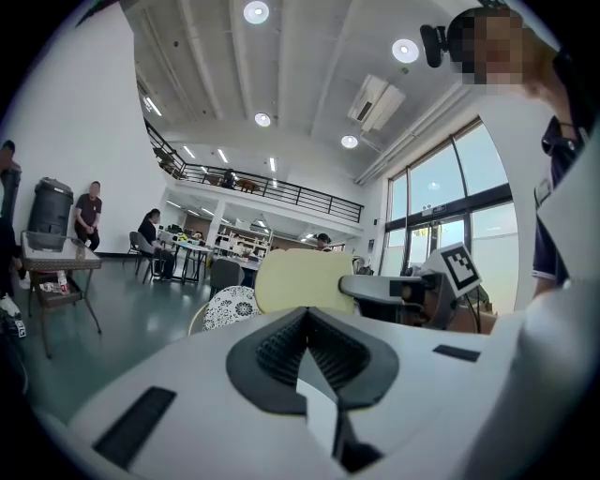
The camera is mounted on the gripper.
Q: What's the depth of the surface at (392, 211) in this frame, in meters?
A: I'd say 4.09 metres.
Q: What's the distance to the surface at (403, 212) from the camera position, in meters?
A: Its depth is about 3.60 metres.
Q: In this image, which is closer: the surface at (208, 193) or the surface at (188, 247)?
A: The surface at (188, 247) is in front.
